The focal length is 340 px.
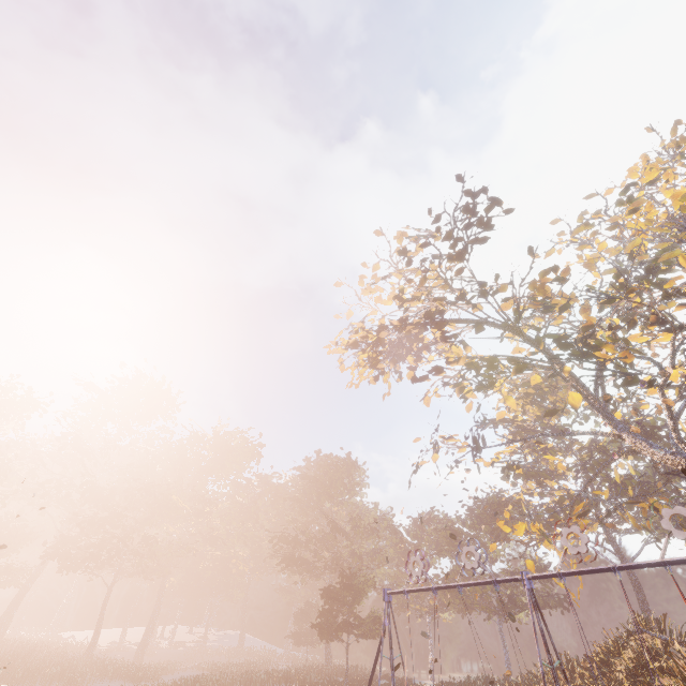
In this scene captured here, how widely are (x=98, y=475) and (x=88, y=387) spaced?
49.5 feet

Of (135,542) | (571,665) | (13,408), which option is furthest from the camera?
(135,542)

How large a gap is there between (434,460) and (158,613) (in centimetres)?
5655

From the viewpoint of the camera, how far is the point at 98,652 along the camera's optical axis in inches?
2132

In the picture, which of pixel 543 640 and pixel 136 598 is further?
pixel 136 598

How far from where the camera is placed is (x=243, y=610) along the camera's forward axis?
231 ft

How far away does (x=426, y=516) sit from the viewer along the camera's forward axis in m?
57.7

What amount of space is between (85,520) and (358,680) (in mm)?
38146

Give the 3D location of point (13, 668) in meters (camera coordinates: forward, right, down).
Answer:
(33.03, -31.74, 31.33)

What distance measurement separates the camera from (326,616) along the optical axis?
33969 millimetres

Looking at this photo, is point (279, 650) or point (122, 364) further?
point (279, 650)

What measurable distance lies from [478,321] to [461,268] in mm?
4854

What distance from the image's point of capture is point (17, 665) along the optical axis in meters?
33.7

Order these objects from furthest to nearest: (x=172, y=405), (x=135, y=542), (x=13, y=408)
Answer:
1. (x=172, y=405)
2. (x=135, y=542)
3. (x=13, y=408)

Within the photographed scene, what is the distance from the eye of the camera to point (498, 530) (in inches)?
1614

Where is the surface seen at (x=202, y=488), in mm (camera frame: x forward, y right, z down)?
(63312, -26017, 26809)

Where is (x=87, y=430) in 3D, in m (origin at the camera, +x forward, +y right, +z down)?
(64.38, -47.98, 16.40)

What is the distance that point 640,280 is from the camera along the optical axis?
19.6 metres

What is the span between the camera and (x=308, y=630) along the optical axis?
2051 inches

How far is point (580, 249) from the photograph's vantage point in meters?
22.0

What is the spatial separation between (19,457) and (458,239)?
2538 inches

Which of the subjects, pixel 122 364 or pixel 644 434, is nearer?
pixel 644 434

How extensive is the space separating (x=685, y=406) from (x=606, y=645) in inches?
584
